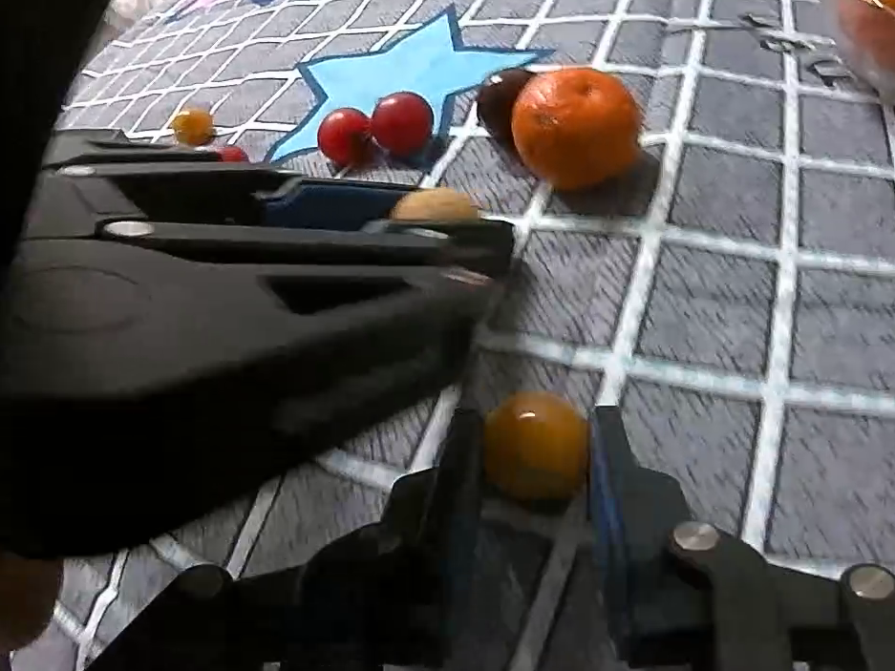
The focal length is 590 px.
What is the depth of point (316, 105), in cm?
24.6
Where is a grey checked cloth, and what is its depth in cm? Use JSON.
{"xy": [888, 341], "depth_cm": 13.1}
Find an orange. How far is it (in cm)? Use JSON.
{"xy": [575, 120], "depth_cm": 16.1}
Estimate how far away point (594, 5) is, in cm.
25.8
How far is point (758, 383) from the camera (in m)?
0.132
